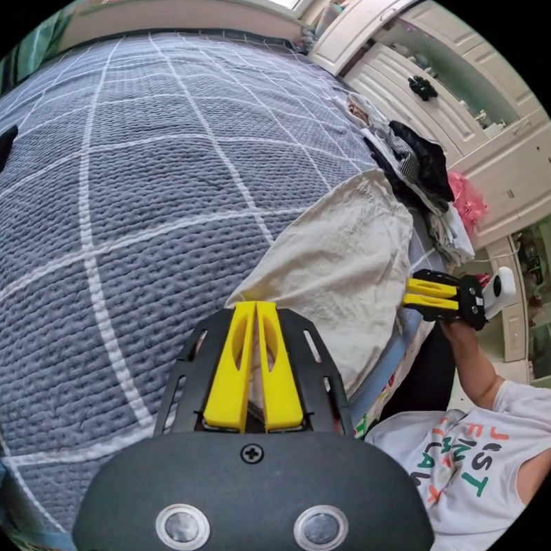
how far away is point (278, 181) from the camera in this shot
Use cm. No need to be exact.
Approximately 27 centimetres.

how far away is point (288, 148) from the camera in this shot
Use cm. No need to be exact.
Approximately 32 centimetres.

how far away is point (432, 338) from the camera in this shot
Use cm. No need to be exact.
Approximately 42 centimetres.

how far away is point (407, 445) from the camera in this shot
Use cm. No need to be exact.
Approximately 26 centimetres.

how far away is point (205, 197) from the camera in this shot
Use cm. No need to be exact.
Approximately 20 centimetres.

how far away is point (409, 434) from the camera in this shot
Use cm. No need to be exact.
Approximately 29 centimetres.

